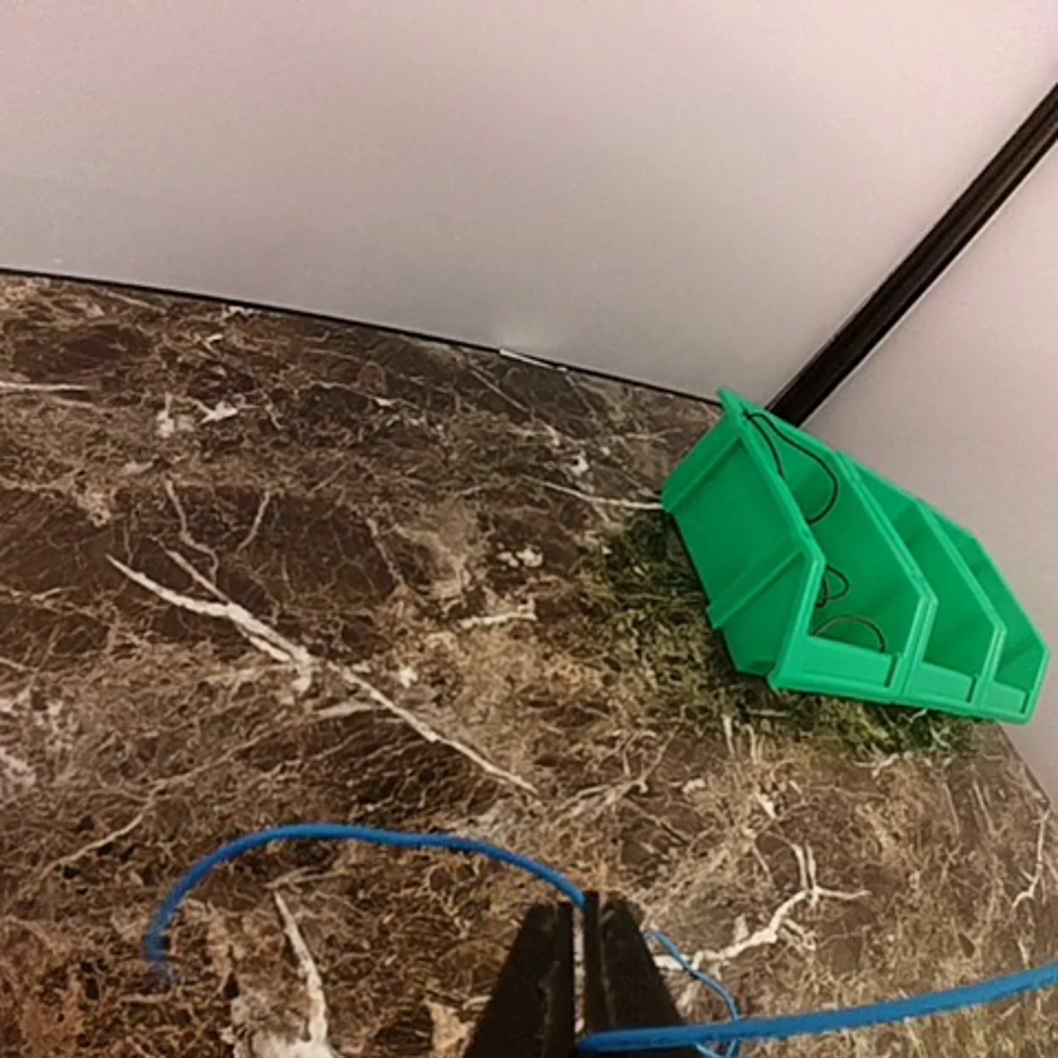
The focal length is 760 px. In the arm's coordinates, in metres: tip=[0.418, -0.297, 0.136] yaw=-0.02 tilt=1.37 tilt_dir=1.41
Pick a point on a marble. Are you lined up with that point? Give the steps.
Marble: at (223, 567)
Going straight down, the gripper lands at: (307, 1055)
Error right in the picture ≈ -0.067 m
Error up in the picture ≈ 0.150 m
Picture right, in the arm's axes = (cos(yaw), sin(yaw)) = (cos(-0.02), sin(-0.02)) = (1.000, -0.020)
Picture up, in the arm's axes = (-sin(yaw), cos(yaw)) = (0.020, 1.000)
Move = error right × picture right + error up × picture up = -0.067 × (1.000, -0.020) + 0.150 × (0.020, 1.000) = (-0.064, 0.151) m
New position = tip + move = (0.418, -0.297) + (-0.064, 0.151) = (0.354, -0.146) m
Length of the move = √((-0.064)² + 0.151²) = 0.164 m
Lined up (within 0.02 m)? 0.164 ≥ 0.02, so no
